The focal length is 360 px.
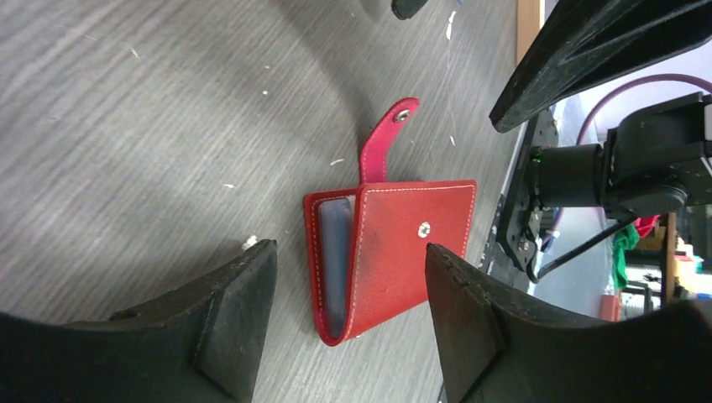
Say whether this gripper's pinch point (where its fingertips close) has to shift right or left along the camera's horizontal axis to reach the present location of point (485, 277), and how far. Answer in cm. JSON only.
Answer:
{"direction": "right", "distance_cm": 3.9}

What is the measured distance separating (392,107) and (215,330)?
0.444ft

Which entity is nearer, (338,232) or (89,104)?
(89,104)

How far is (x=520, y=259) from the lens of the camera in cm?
35.2

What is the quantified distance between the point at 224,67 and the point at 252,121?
0.92 inches

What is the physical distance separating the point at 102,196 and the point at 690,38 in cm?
21.1

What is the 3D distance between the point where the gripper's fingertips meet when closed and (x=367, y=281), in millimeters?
27

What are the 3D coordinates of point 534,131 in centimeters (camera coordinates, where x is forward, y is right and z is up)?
(38.9, 19.2, 7.8)

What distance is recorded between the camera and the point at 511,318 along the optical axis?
68 mm

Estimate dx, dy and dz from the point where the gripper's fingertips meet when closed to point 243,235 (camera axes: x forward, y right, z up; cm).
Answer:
(0.1, -4.4, 0.5)

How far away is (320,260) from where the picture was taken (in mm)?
174

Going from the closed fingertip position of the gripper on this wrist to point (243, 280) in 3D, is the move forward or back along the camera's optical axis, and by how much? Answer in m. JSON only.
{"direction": "back", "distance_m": 0.047}

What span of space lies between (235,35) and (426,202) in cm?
11.7

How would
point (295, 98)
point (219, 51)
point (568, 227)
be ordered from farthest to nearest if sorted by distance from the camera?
point (568, 227), point (295, 98), point (219, 51)

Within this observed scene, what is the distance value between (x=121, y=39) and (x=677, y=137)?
36.4 centimetres

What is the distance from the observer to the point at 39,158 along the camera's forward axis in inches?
4.12

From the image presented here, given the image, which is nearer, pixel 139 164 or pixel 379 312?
pixel 139 164

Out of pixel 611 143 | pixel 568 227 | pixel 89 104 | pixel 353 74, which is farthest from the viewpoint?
pixel 568 227

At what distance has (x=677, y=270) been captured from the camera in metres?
2.33

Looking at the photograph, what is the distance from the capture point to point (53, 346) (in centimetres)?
4.3

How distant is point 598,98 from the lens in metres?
0.60

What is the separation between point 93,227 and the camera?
0.11 m

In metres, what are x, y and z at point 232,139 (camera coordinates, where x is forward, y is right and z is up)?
(0.148, -0.050, 0.026)

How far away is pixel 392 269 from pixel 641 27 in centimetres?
13.5

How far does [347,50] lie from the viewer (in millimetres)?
197

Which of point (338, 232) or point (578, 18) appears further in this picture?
point (338, 232)

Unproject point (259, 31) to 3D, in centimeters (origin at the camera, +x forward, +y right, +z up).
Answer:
(15.7, -4.2, 7.5)
